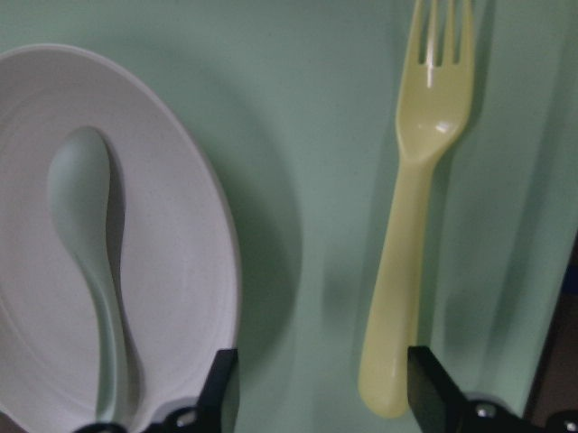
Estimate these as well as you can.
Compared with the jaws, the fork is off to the right.
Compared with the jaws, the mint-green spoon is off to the left.
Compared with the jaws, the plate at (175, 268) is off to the left.
